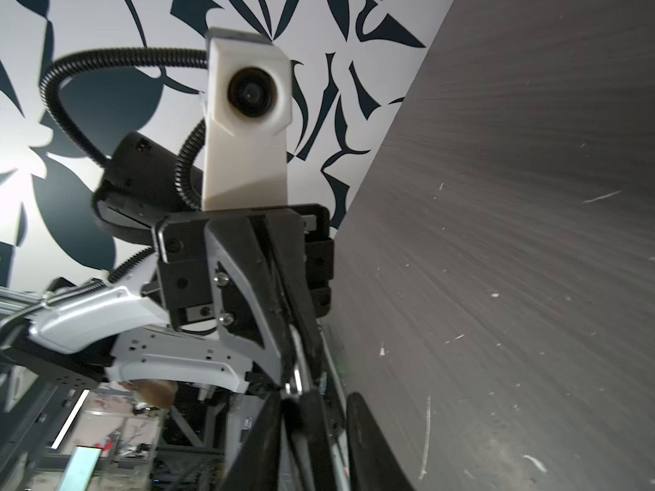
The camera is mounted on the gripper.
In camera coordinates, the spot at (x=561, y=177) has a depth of 27.9 centimeters.
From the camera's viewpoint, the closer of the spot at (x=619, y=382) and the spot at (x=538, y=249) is the spot at (x=619, y=382).
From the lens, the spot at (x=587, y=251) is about 24.2 centimeters away.
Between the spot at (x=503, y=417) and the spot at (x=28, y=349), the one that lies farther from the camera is the spot at (x=28, y=349).
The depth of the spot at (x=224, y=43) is 10.8 centimeters.
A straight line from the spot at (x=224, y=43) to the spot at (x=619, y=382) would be 31.0 centimeters long.
